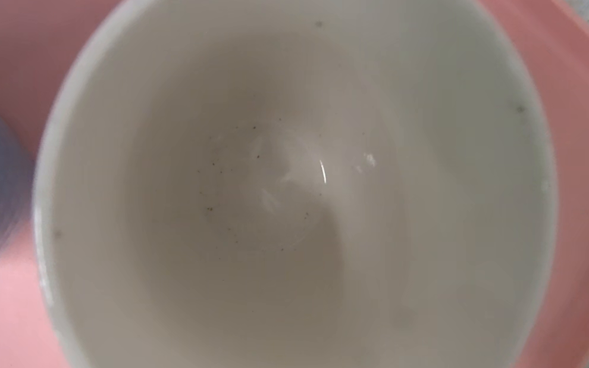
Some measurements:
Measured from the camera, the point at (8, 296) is 153 millimeters away.
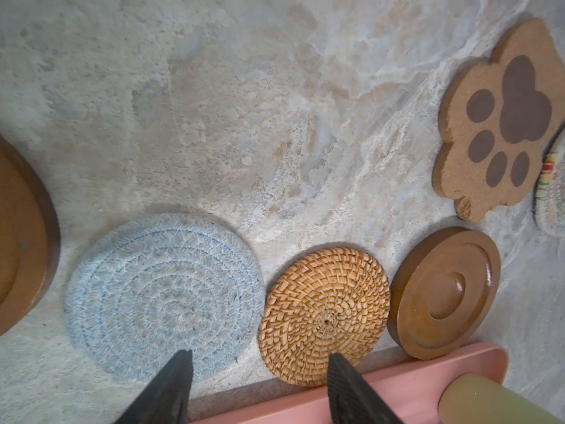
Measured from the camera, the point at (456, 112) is 174 millimeters away.
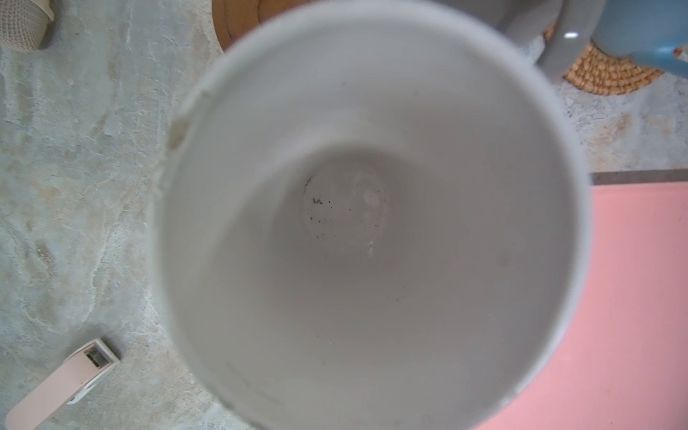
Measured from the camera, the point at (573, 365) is 201 millimeters away.
